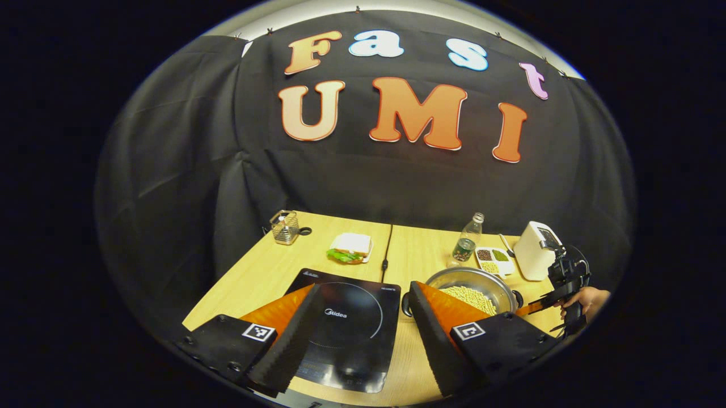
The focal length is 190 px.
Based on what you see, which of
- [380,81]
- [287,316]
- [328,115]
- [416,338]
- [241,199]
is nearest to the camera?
[287,316]

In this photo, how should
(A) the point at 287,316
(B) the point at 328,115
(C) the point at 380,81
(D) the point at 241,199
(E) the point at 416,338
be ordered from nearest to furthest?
1. (A) the point at 287,316
2. (E) the point at 416,338
3. (C) the point at 380,81
4. (B) the point at 328,115
5. (D) the point at 241,199

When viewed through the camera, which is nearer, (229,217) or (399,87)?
(399,87)

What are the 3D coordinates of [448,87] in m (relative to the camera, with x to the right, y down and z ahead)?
(0.315, -0.498, 0.471)

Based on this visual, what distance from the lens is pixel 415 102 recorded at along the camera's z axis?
536 millimetres

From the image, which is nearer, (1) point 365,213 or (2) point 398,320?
(2) point 398,320

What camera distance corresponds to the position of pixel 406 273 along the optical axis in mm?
505

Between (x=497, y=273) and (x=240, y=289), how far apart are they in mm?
786

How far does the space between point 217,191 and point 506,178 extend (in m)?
1.287

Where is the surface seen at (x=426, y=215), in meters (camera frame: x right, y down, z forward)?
(0.278, 0.044, 0.759)

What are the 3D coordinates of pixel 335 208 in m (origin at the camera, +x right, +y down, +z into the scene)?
(-0.128, 0.008, 0.843)

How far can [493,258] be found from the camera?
1.716 ft

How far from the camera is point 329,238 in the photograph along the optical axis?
0.657 meters

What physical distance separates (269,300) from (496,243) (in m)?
0.872

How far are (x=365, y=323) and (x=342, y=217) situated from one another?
61.0 centimetres

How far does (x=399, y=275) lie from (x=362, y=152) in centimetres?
52.2

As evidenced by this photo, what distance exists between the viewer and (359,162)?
2.313ft

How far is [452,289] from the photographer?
40.4 cm

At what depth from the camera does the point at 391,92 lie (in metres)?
0.534

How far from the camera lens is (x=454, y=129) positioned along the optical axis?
554 mm

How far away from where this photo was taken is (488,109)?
1.544 ft

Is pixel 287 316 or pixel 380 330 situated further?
pixel 380 330

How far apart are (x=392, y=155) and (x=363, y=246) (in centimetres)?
39.7
